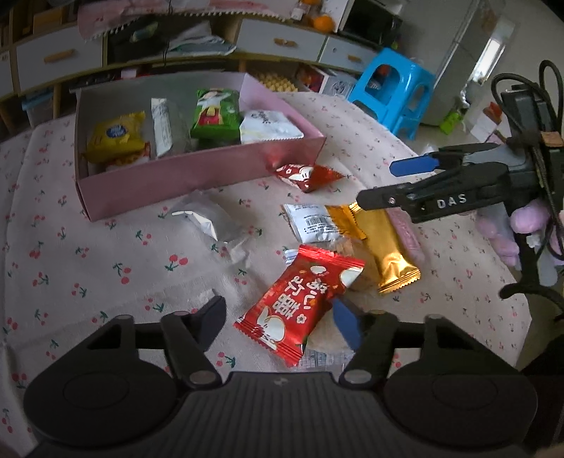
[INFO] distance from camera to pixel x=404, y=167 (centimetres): 25.4
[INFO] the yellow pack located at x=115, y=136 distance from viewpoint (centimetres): 19.8
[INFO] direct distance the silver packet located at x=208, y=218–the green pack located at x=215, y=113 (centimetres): 12.9
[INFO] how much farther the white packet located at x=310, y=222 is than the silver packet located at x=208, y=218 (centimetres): 4.3
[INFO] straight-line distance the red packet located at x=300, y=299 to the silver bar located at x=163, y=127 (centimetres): 20.5
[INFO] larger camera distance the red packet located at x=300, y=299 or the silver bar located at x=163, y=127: silver bar
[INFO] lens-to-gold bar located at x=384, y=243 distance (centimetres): 22.7
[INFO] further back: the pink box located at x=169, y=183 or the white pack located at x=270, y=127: white pack
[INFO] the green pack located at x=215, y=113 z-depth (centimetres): 24.5
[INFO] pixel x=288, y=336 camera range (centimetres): 14.5
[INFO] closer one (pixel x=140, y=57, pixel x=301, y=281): pixel x=301, y=281
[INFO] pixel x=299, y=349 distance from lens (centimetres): 14.3
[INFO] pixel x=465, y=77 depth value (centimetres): 143.0
